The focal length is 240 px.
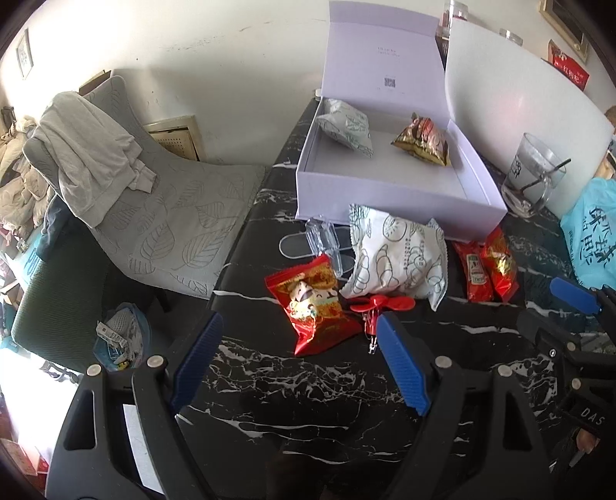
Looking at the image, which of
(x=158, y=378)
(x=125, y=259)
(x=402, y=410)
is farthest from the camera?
(x=125, y=259)

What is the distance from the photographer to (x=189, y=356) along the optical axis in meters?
0.075

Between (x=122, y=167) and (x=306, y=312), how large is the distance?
733mm

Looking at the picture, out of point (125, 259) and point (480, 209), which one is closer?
point (480, 209)

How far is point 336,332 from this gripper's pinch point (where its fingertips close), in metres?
0.048

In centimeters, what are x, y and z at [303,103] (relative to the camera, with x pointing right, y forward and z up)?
(0.8, 59.5, 41.6)

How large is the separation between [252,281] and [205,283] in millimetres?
388

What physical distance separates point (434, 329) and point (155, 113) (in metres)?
1.034

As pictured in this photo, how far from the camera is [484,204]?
6.85 inches

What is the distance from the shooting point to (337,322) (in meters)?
0.157

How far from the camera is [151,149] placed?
0.663 meters

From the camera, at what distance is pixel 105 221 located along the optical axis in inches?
19.73

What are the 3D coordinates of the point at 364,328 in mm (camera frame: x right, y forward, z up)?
(51, 177, -66)

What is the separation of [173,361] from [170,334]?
1041mm

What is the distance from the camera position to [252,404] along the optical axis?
0.146 m

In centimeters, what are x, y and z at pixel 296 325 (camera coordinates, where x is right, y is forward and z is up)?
(-0.3, 16.7, -5.8)

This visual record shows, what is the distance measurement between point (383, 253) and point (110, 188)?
73.2 centimetres

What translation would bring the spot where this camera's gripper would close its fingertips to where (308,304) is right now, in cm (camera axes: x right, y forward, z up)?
(0.6, 3.0, -0.5)

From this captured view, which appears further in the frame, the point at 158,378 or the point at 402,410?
the point at 402,410

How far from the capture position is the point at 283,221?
0.248 meters

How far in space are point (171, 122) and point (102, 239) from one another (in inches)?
19.58

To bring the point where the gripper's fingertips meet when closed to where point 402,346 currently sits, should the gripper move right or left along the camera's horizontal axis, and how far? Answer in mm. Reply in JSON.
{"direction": "right", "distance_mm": 41}

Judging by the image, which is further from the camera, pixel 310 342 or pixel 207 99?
pixel 207 99

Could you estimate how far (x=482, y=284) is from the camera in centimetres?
18.4

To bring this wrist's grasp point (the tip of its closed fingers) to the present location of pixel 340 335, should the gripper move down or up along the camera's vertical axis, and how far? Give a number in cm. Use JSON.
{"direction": "down", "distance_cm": 3.1}

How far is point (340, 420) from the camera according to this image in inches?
5.39

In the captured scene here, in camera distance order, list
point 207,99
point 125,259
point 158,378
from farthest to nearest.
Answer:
point 207,99 → point 125,259 → point 158,378
